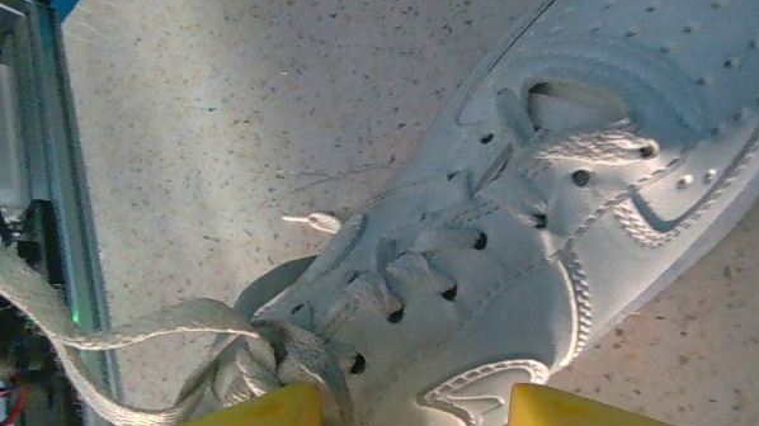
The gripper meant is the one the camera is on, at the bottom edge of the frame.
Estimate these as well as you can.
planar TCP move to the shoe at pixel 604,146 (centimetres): right 4 and up 4
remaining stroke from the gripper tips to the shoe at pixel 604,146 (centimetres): 3
